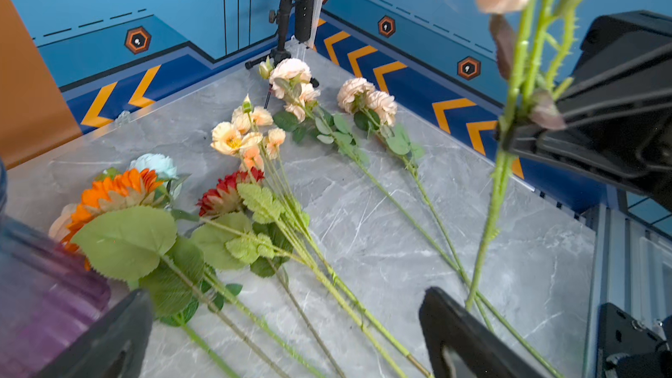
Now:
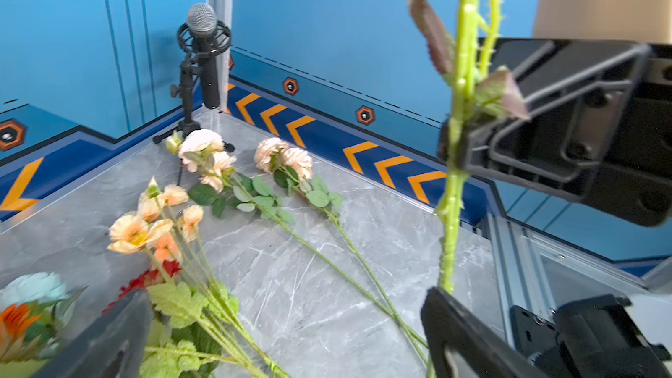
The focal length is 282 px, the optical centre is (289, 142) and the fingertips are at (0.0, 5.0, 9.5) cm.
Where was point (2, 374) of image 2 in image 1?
[142, 211]
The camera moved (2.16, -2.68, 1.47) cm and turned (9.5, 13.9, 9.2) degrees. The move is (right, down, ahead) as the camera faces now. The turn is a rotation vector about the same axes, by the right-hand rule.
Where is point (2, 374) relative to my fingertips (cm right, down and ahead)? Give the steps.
In image 1: (142, 211)
Lens distortion: small, but non-square pixels can throw off triangulation
Depth ≈ 20.7 cm
Right of the camera ≈ -21.1 cm
Down from the camera ≈ 16.0 cm
From the fingertips = (right, down, depth) - fingertips = (-21.1, 16.0, 20.7) - (0.0, 5.0, 9.5) = (-21.1, 11.0, 11.2) cm
If I closed now, would that point be between the fingertips? no
